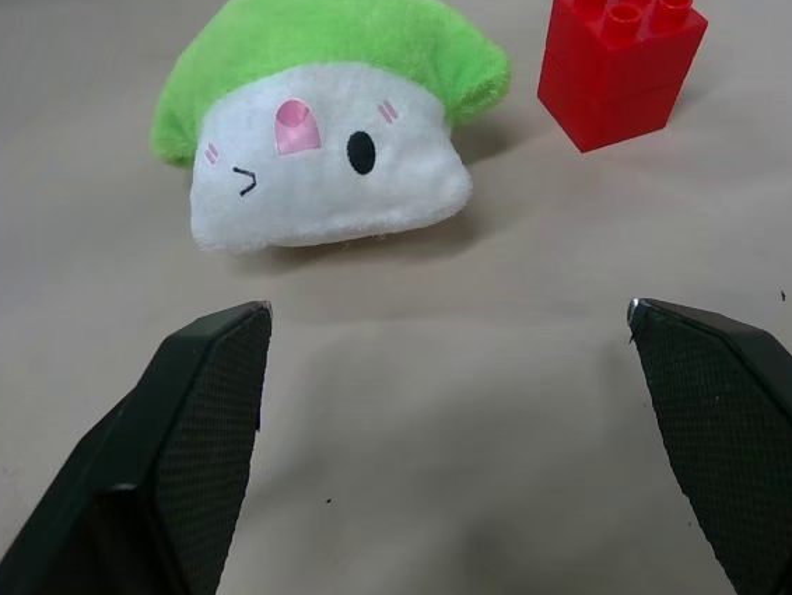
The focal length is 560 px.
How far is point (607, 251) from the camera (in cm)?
15.0
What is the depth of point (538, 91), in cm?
18.8
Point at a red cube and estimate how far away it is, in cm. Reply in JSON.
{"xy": [620, 52], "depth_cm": 15.1}
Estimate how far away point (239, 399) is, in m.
0.085
